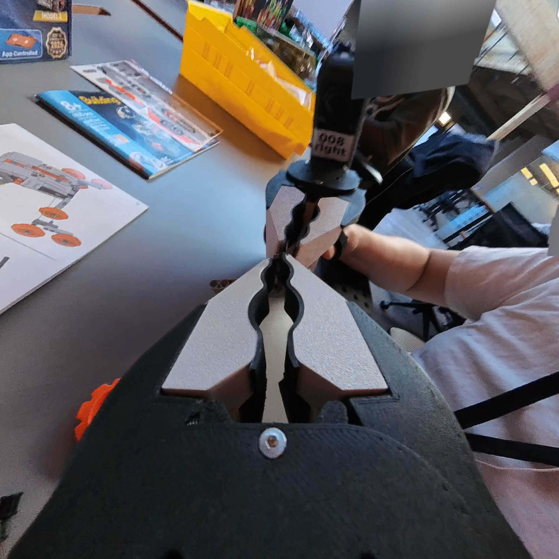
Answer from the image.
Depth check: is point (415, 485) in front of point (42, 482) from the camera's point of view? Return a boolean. True
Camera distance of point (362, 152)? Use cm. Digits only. 98.2
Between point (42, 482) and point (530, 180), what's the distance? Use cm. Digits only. 750.7
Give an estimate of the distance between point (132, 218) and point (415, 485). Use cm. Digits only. 26.7
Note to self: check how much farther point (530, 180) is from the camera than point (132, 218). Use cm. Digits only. 467.9
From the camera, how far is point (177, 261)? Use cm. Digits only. 23.0
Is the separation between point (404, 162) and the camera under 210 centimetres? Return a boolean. True
